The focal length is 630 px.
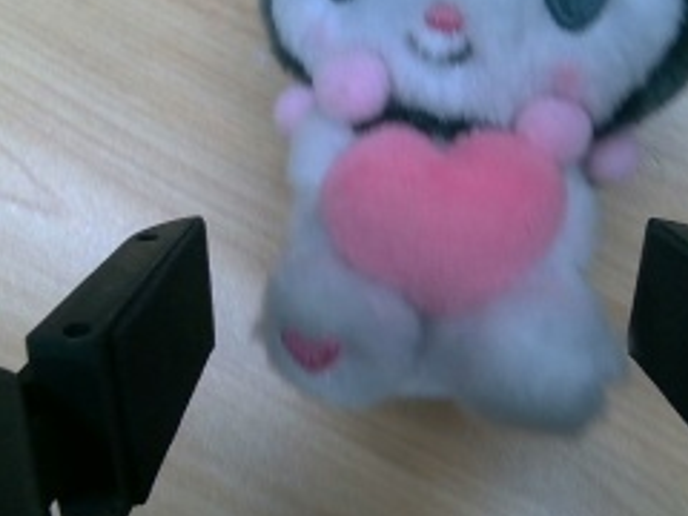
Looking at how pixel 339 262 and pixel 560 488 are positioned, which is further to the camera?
pixel 560 488

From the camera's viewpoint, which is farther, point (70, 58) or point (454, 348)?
point (70, 58)

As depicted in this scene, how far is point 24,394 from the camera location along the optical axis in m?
0.068

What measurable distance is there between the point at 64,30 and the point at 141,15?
17mm

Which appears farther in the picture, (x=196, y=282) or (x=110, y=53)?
(x=110, y=53)

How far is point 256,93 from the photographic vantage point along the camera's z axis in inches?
5.03

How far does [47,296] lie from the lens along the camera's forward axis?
0.451 feet

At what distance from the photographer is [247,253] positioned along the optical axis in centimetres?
13.2

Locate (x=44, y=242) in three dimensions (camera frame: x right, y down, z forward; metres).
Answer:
(-0.064, -0.003, 0.136)

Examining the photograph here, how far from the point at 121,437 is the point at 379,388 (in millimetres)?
37

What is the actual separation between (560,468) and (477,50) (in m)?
0.090

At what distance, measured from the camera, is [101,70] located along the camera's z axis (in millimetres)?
130

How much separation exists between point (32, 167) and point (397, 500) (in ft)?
0.346

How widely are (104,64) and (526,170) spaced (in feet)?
0.299

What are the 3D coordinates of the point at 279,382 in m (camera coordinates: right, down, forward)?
(-0.014, 0.026, 0.135)

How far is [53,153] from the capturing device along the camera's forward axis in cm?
13.3

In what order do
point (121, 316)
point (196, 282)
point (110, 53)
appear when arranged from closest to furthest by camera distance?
point (121, 316), point (196, 282), point (110, 53)

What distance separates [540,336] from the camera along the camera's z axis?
8.6cm

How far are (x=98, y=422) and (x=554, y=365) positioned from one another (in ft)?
0.190

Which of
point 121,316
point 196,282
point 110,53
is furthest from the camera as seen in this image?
point 110,53

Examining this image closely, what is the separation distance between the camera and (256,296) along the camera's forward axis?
0.133 meters

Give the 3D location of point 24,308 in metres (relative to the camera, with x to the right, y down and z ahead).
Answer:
(-0.069, 0.011, 0.138)

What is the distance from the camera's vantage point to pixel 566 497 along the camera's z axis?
0.132 metres
